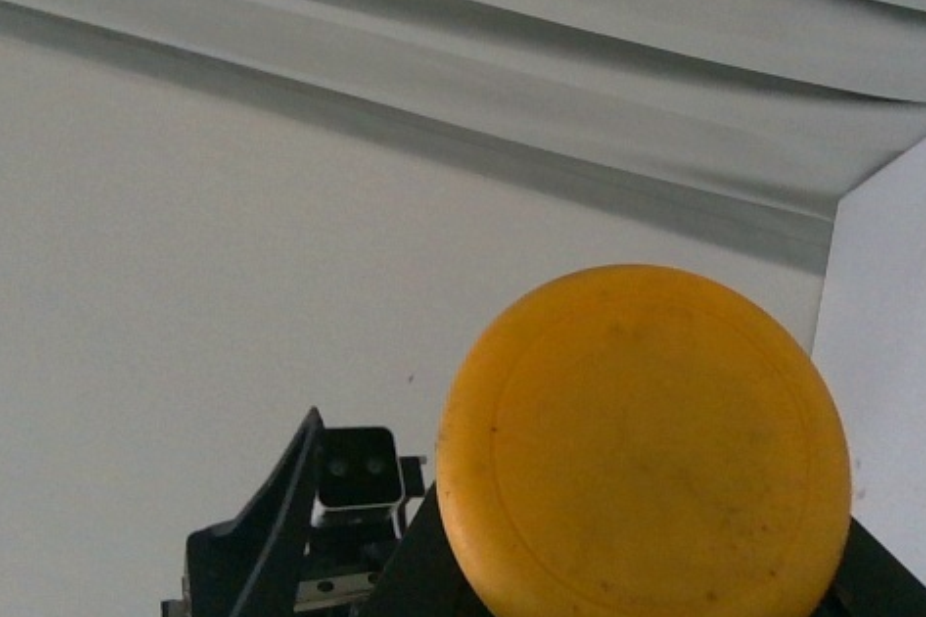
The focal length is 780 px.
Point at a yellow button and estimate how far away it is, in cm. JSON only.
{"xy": [645, 498], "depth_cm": 6.4}
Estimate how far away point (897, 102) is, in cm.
64.7
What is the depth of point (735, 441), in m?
0.067
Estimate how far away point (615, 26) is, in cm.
60.9
